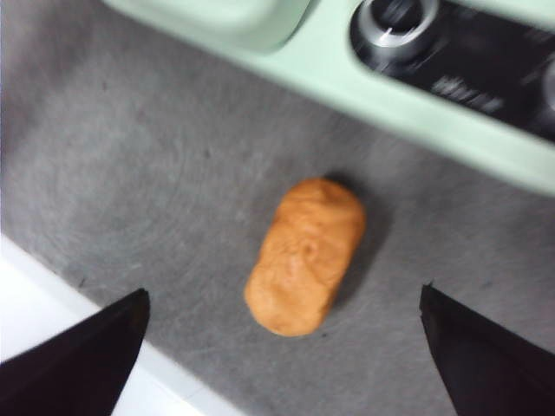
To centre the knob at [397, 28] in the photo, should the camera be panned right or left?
right
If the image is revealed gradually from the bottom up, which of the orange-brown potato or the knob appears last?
the knob
